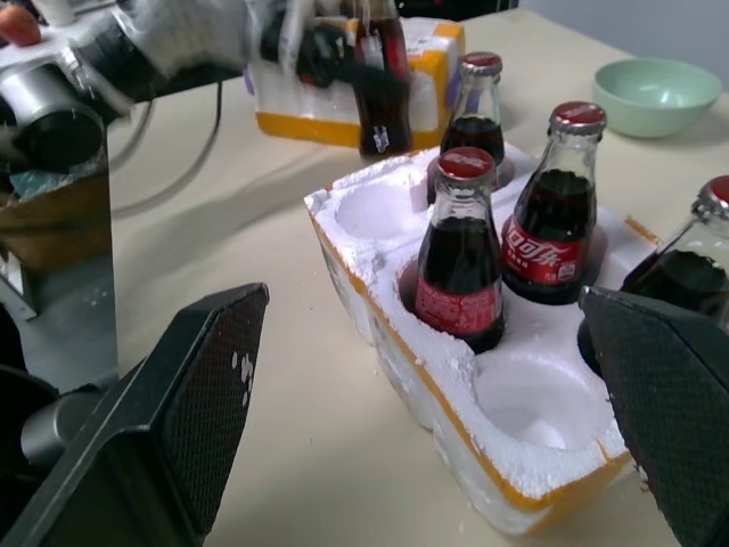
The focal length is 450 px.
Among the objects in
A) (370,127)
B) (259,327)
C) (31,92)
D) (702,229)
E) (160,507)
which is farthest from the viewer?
(370,127)

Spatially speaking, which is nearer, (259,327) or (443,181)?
(259,327)

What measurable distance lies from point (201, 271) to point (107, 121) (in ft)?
0.504

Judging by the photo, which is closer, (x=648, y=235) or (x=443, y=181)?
(x=443, y=181)

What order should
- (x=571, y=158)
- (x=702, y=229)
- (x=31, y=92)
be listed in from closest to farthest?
(x=702, y=229)
(x=571, y=158)
(x=31, y=92)

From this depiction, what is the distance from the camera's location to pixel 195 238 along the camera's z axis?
476 mm

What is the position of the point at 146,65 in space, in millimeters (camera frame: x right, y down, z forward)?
(-168, -165, 354)

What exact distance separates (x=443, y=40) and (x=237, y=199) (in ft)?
0.987

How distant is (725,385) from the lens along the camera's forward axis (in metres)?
0.061

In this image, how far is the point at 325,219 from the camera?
32.6 centimetres

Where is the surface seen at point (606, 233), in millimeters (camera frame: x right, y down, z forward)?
(158, -25, 285)

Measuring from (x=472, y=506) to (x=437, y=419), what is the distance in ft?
0.210

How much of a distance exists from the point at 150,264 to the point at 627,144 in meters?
0.551

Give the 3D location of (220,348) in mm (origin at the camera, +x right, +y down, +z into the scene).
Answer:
(-22, 12, 73)

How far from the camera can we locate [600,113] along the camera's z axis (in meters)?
0.234

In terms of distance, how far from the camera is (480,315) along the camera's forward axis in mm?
258

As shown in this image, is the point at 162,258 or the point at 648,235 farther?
the point at 162,258

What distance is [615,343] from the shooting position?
8.7 centimetres

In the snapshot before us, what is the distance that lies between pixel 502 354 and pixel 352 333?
0.142 metres

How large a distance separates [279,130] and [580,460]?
0.511m

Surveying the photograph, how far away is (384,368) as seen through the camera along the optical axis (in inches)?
13.13

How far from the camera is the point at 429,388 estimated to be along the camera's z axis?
24.2 cm

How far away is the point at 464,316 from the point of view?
25.6 cm
